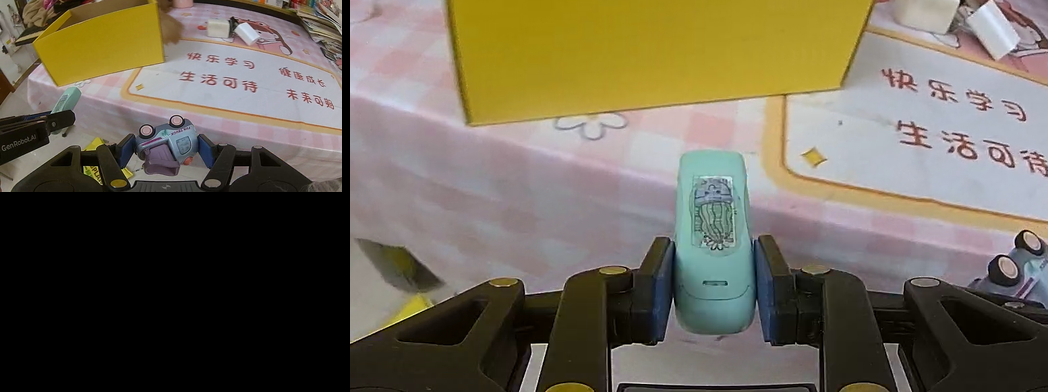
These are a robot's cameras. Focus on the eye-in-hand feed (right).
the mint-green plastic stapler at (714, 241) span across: 0.022 m
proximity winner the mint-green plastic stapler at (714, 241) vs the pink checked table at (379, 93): the mint-green plastic stapler
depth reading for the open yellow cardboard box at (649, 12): 0.243 m
